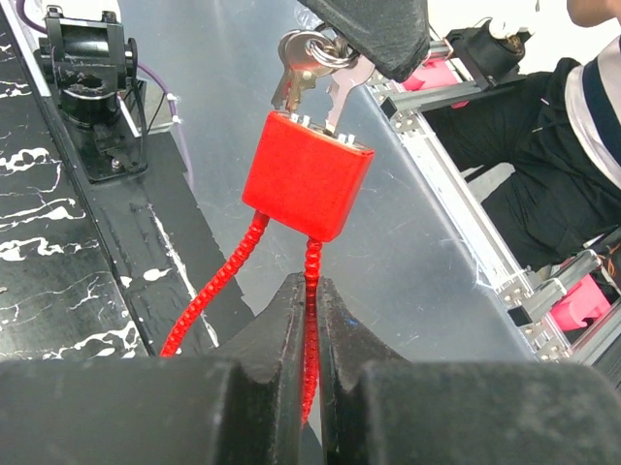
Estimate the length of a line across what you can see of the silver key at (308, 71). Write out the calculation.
True size ≈ 1.2 cm
Opposite edges: (291, 71), (332, 71)
Size in pixels = 332 - 291 = 41 px
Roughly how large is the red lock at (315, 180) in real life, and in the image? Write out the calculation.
True size ≈ 3.3 cm
Opposite edges: (255, 154), (355, 198)
Size in pixels = sqrt((355 - 255)^2 + (198 - 154)^2) = 109 px
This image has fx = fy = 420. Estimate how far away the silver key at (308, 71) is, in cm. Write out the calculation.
Distance from the camera = focal length * true size / size in pixels = 420 * 1.2 / 41 = 12.3 cm
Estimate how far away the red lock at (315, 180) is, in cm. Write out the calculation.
Distance from the camera = focal length * true size / size in pixels = 420 * 3.3 / 109 = 12.7 cm
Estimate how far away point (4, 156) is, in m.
0.462
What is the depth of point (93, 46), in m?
0.405
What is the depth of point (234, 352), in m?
0.081
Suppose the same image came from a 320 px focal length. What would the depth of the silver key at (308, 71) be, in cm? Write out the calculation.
Distance from the camera = focal length * true size / size in pixels = 320 * 1.2 / 41 = 9.4 cm
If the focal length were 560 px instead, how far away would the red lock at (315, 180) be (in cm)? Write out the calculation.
Distance from the camera = focal length * true size / size in pixels = 560 * 3.3 / 109 = 17.0 cm
